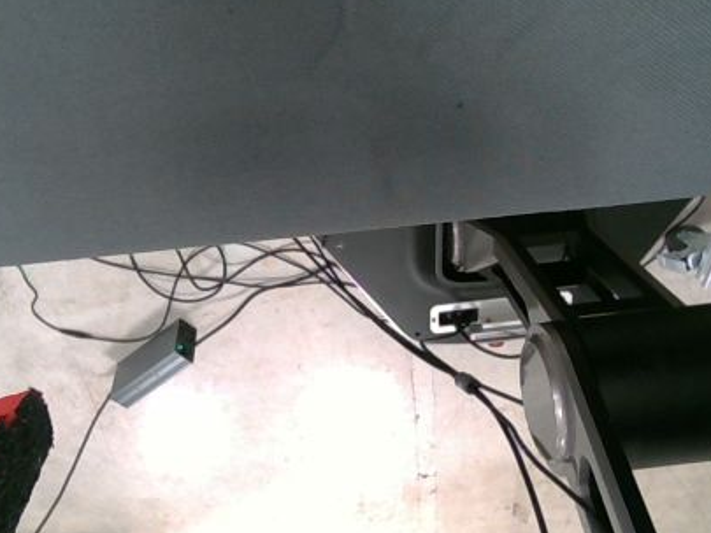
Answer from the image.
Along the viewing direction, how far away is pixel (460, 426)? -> Approx. 176.4cm
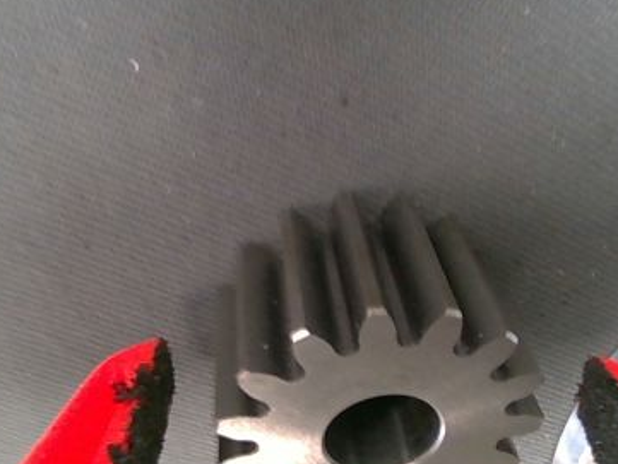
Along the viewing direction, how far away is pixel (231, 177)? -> Approx. 8.9cm
